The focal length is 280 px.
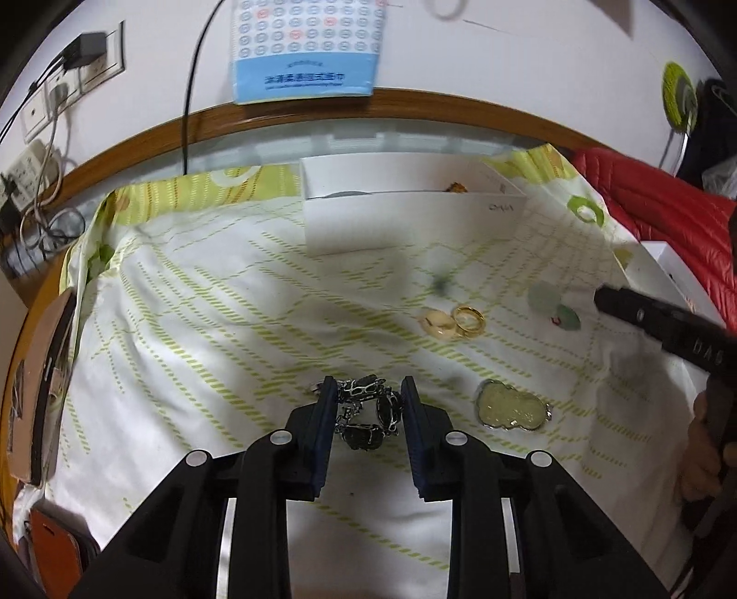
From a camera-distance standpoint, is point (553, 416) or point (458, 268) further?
point (458, 268)

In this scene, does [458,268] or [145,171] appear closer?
[458,268]

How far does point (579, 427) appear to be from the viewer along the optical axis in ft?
0.399

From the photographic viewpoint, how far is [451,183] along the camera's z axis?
0.275 meters

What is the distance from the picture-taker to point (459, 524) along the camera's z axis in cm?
4.6

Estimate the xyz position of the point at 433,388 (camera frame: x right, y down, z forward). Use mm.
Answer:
(33, 39, 140)

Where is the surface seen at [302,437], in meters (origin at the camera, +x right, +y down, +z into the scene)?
(-0.020, 0.037, 0.077)

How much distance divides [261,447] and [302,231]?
0.187 meters

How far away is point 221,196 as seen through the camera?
0.861 feet

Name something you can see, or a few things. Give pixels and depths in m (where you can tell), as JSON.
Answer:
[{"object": "green-patterned white cloth", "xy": [207, 322], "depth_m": 0.159}, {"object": "black-and-silver chain bracelet", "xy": [364, 414]}, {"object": "white cardboard box", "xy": [405, 221], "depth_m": 0.197}, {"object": "silver-framed pale pendant", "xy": [511, 408], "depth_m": 0.132}]

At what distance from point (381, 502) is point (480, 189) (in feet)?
0.945

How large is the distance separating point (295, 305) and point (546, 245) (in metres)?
0.236

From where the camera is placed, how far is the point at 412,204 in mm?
187

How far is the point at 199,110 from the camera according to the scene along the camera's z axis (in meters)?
0.230

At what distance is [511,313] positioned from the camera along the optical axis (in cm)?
17.6

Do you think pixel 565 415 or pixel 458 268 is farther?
pixel 458 268

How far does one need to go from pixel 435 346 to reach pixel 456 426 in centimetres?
4.7

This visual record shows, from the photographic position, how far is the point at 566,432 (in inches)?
4.75
